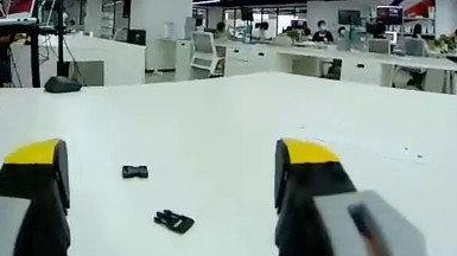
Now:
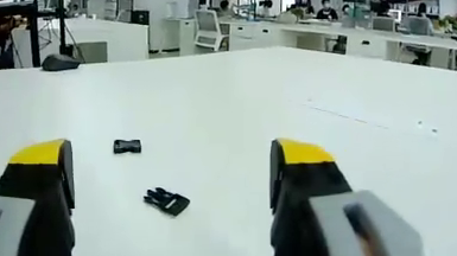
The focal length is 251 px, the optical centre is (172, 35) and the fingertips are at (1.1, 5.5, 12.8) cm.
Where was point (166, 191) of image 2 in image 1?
[173, 212]
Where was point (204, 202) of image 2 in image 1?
[206, 221]
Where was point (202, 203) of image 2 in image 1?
[204, 222]
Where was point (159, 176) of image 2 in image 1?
[165, 198]
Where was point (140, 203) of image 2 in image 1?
[150, 223]
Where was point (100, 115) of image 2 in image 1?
[103, 139]
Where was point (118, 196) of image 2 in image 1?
[126, 216]
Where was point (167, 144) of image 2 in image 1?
[170, 168]
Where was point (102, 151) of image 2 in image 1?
[110, 175]
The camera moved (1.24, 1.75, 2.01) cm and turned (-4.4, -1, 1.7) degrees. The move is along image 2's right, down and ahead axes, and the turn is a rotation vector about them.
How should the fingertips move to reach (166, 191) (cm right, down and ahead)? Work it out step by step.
Match in image 1: (173, 212)
Lens distortion: too large to triangulate
Depth by eye ≈ 16.7 cm
Right of the camera ≈ -0.4 cm
Down from the camera ≈ 12.1 cm
From the fingertips = (right, down, depth) − fingertips = (-0.4, 12.1, 16.7) − (1.1, 5.5, 12.8) = (-1.5, 6.6, 3.9) cm
If I closed now, would that point be between the fingertips? no
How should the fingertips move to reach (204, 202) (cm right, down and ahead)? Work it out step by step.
Match in image 1: (206, 221)
Lens distortion: too large to triangulate
Depth by eye ≈ 15.8 cm
Right of the camera ≈ 2.4 cm
Down from the camera ≈ 12.6 cm
From the fingertips = (right, down, depth) − fingertips = (2.4, 12.6, 15.8) − (1.1, 5.5, 12.8) = (1.3, 7.1, 3.0) cm
If I closed now, would that point be between the fingertips? no
